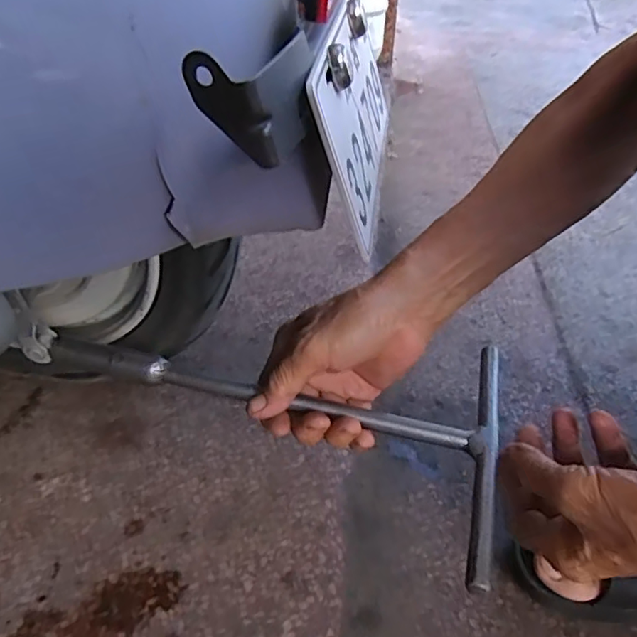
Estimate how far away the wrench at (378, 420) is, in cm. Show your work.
Edges: (50, 353), (499, 364)
Actual size parallel to the image plane: about 28.8 cm
Size in the image = sqrt((499 - 50)^2 + (364 - 353)^2) = 449 px
Focal length: about 560 px
Distance from the camera = focal length * actual size / size in the image = 560 * 28.8 / 449 = 35.9 cm
